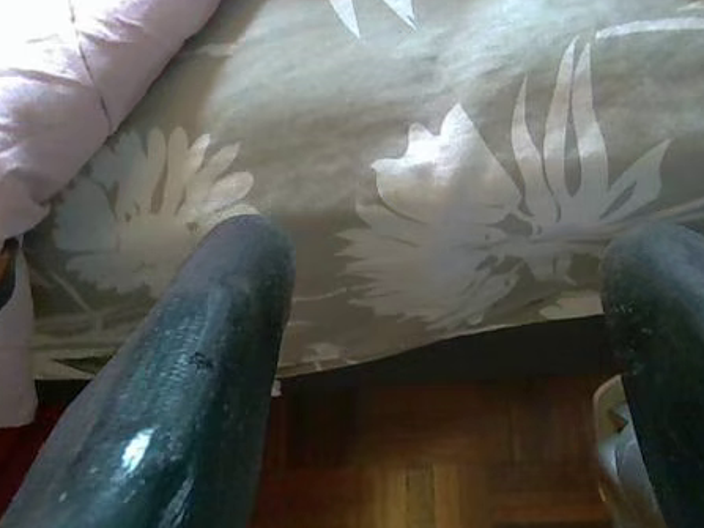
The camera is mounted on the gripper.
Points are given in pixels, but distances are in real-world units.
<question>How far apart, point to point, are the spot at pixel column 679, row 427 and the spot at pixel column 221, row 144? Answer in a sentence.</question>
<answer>I'd say 22.7 centimetres.</answer>
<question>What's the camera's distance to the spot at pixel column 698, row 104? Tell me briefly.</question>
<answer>Close to 21.9 centimetres.</answer>
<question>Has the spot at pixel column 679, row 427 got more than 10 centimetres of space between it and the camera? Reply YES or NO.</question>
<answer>NO.</answer>
